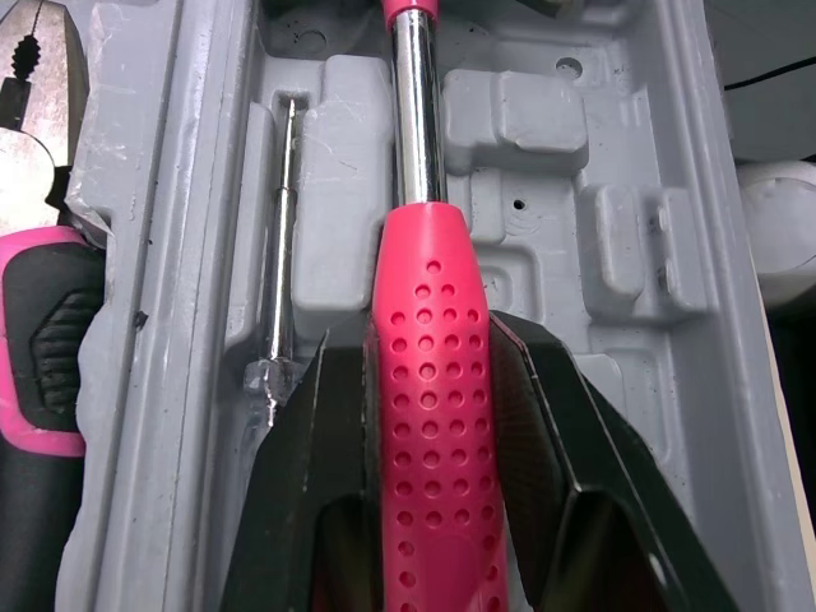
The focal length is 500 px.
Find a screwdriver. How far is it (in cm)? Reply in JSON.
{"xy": [443, 510], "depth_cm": 8.2}
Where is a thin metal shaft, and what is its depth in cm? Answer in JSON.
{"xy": [421, 166], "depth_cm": 10.2}
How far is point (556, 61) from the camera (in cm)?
13.2
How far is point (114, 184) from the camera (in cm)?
9.5
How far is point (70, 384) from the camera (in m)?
0.088
